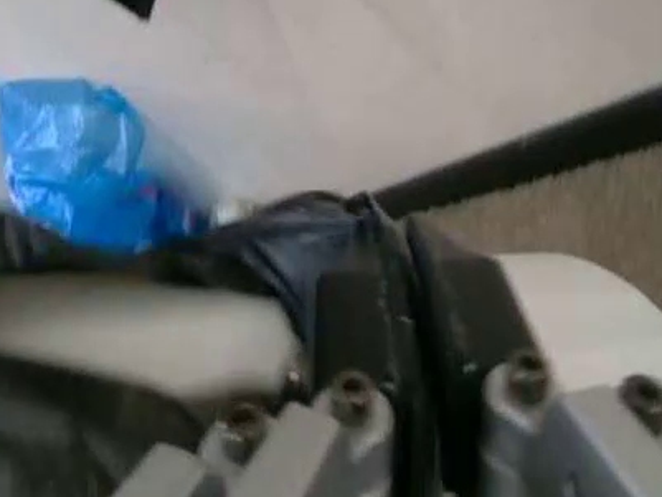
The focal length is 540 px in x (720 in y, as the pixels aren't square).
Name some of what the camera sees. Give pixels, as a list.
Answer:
- round white plastic trash bin (122, 336)

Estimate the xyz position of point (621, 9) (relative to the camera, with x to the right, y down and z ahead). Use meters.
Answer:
(0.216, -0.133, 0.394)

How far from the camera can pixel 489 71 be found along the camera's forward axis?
481 millimetres

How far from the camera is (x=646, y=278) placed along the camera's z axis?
45.7 centimetres

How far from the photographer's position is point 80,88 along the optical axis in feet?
2.21

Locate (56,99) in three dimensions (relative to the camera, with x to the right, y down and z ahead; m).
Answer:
(-0.353, -0.143, 0.685)

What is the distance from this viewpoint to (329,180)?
27.69 inches

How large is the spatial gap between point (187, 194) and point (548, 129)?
0.53 meters

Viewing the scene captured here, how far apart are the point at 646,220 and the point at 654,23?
0.14m

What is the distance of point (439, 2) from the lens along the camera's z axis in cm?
43.8

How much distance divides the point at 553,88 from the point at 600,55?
4.7 centimetres

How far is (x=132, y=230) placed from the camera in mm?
739

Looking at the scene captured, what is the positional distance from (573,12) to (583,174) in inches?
6.15

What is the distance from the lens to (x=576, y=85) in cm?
46.4

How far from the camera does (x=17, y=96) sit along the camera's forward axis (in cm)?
70.9
